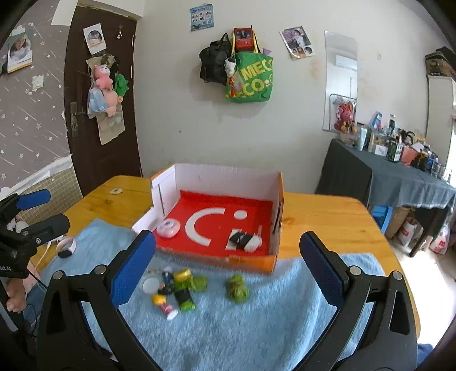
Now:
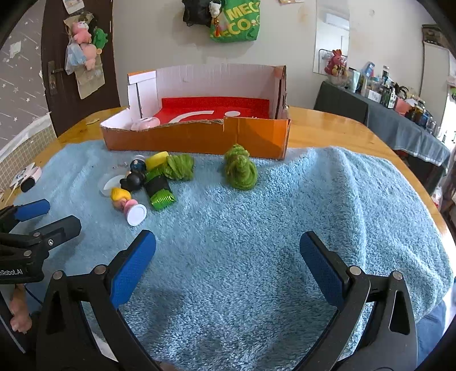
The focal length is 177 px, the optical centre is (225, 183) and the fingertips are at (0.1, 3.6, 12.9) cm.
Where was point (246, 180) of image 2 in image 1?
[240, 299]
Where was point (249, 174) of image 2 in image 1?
[242, 296]
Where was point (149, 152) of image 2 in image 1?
[173, 257]
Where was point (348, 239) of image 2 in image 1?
[297, 337]
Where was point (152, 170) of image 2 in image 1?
[179, 283]
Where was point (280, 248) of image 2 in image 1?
[253, 340]
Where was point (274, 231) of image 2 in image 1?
[252, 330]
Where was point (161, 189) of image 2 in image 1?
[186, 301]
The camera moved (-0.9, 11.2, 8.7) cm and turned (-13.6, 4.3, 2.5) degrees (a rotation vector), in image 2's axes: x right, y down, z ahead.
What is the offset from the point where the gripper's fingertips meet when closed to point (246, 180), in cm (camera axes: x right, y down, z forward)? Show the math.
Match in image 1: (240, 299)
Lens distortion: too large to triangulate
Depth ≈ 15.7 cm
Right of the camera = (x − centre x) × depth ÷ focal length = (246 − 225) × 15.7 ÷ 177 = 1.9 cm
Down from the camera = (y − centre y) × depth ÷ focal length = (180 − 183) × 15.7 ÷ 177 = -0.3 cm
Offset = (right, down, depth) − fingertips = (1.9, -0.3, 15.7) − (0.1, 3.6, 12.9) = (1.8, -3.9, 2.8) cm
If I closed now, would that point be between the fingertips? no
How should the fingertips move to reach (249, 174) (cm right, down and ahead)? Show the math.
Match in image 1: (242, 296)
Lens distortion: too large to triangulate
Depth ≈ 15.7 cm
Right of the camera = (x − centre x) × depth ÷ focal length = (249 − 225) × 15.7 ÷ 177 = 2.1 cm
Down from the camera = (y − centre y) × depth ÷ focal length = (174 − 183) × 15.7 ÷ 177 = -0.8 cm
Offset = (right, down, depth) − fingertips = (2.1, -0.8, 15.7) − (0.1, 3.6, 12.9) = (2.0, -4.4, 2.8) cm
If I closed now, would that point be between the fingertips? no
